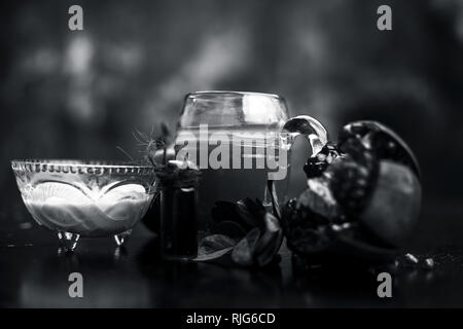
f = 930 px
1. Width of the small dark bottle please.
About 2.2cm.
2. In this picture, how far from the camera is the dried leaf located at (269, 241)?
About 54.5cm.
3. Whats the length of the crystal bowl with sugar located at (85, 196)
About 8.4cm.
